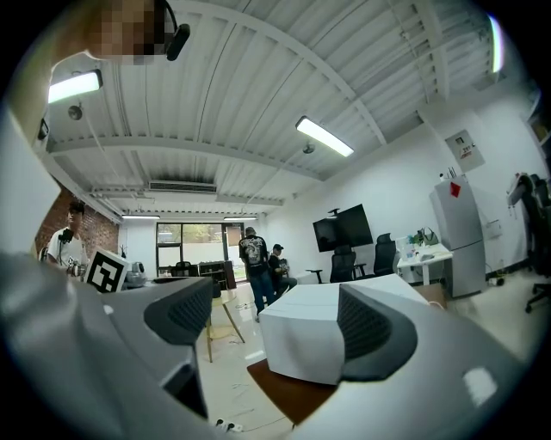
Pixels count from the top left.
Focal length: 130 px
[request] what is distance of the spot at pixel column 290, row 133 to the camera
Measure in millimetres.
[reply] Approx. 2126 millimetres.
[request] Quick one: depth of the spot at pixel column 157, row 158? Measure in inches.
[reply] Approx. 75.6 inches.
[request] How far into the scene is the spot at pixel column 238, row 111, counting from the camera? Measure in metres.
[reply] Approx. 1.591 metres.
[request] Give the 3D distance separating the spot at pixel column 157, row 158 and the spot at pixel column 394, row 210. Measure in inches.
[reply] Approx. 185.0 inches.
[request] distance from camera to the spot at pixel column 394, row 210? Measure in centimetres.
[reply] Approx. 199.7 centimetres.
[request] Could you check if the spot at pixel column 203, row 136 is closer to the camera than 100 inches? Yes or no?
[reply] Yes.
